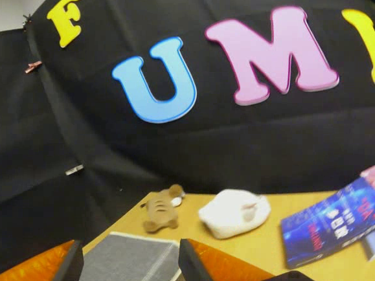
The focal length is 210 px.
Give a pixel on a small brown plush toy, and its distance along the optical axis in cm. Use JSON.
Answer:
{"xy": [161, 211], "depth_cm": 68.6}

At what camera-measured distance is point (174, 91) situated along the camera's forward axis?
0.771 meters

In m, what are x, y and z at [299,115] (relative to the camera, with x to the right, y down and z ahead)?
(0.377, -0.101, 0.630)

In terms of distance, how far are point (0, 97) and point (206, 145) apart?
44.23 inches

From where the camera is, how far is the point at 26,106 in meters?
0.935

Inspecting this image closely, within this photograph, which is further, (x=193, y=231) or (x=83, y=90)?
(x=83, y=90)

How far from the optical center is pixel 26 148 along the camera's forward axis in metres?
0.868

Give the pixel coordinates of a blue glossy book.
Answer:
[330, 227]

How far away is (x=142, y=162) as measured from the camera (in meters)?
0.998

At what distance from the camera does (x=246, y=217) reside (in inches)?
19.94

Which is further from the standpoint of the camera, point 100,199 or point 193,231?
point 100,199

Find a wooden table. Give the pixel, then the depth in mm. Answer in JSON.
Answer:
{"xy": [271, 253], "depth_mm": 429}

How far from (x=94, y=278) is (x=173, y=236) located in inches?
13.07

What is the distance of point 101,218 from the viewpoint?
1.082 meters

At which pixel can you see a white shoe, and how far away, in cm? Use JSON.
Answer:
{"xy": [235, 213], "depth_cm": 51.5}

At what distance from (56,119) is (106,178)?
0.508 meters

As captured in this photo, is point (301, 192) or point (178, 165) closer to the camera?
point (301, 192)

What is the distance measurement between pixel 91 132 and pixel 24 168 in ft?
1.419

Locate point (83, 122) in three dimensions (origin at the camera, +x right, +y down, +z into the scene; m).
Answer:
(-0.565, -0.122, 1.065)

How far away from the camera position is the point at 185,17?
2.067ft

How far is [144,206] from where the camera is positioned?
34.17 inches
